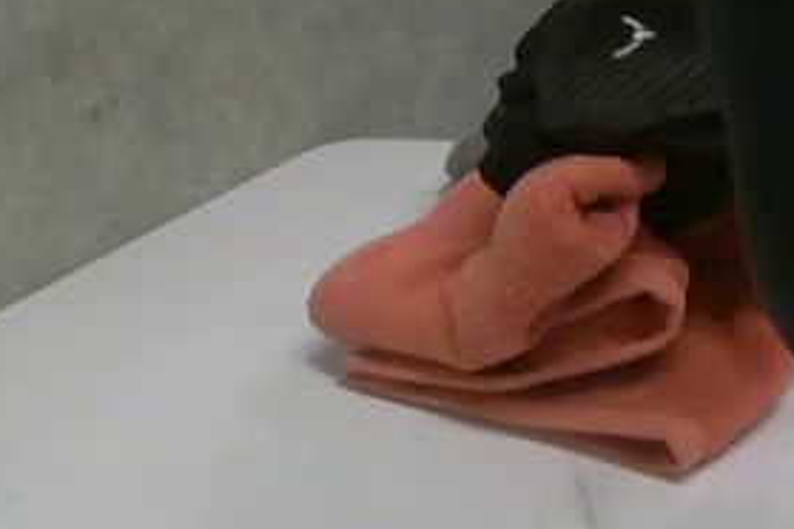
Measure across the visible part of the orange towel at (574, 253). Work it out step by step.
Actual size ≈ 12.1 cm
Opposite edges: (525, 429), (601, 158)
Size in the image = √((601 − 525)² + (429 − 158)²) = 281 px
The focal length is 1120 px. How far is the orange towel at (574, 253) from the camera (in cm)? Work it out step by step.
Depth = focal length × actual size / size in the image = 1120 × 12.1 / 281 = 48.2 cm
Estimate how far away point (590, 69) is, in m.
0.47
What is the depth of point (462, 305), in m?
0.49
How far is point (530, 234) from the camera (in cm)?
45.1
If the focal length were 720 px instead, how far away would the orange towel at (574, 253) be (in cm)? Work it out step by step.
Depth = focal length × actual size / size in the image = 720 × 12.1 / 281 = 31.0 cm
